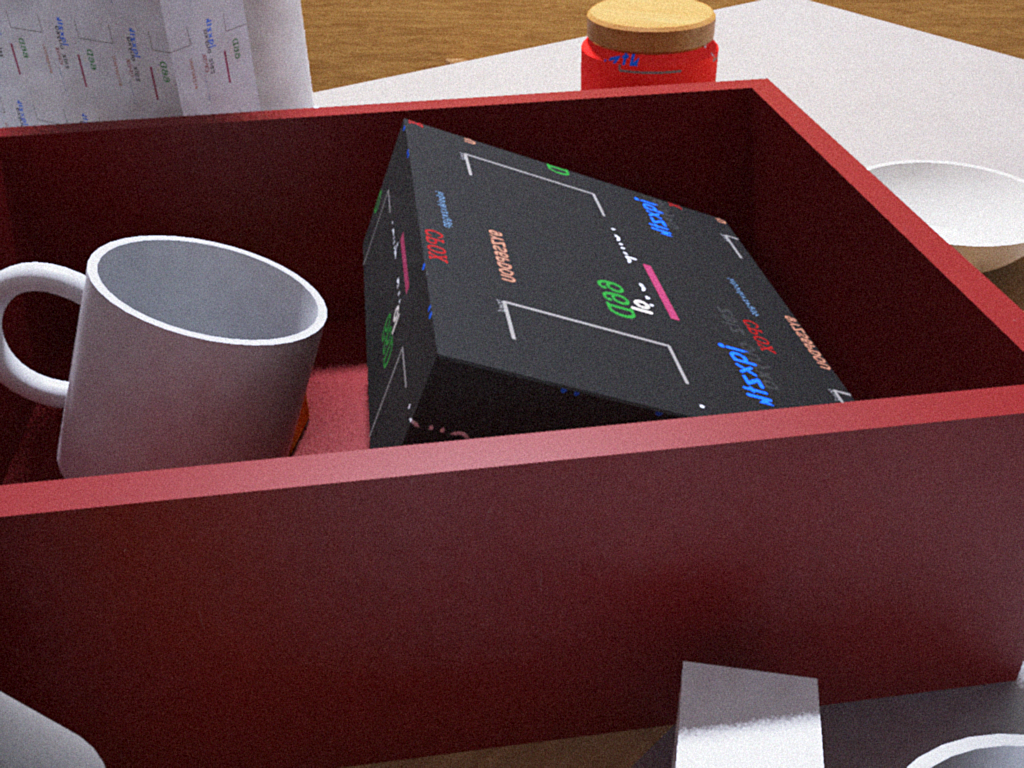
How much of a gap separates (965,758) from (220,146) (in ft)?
1.386

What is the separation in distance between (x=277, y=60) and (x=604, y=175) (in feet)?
0.881

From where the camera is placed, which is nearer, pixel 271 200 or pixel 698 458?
pixel 698 458

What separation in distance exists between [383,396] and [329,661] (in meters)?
0.099

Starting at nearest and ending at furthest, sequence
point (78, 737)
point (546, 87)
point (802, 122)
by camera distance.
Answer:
point (78, 737) → point (802, 122) → point (546, 87)

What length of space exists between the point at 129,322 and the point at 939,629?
285 millimetres

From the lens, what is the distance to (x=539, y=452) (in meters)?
0.280

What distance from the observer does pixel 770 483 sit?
0.959 feet

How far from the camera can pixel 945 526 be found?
312 mm

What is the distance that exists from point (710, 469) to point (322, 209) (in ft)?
1.025

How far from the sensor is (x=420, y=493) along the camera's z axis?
0.277 metres

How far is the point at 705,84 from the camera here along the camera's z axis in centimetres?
53.3

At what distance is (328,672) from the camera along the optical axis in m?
0.311

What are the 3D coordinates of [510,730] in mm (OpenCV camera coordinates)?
(-1, 115, 338)

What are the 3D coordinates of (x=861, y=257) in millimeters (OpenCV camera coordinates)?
(144, -52, 421)

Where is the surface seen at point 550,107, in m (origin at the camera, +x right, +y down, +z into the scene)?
(0.020, -0.140, 0.519)

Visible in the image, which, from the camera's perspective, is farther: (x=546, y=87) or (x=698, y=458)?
(x=546, y=87)

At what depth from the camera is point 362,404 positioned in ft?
1.652

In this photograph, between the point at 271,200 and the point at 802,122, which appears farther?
the point at 271,200

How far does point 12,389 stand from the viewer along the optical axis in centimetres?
37.7

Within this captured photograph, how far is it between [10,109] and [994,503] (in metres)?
0.565

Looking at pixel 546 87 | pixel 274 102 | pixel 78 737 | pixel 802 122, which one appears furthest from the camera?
pixel 546 87

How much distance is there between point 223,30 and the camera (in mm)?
548
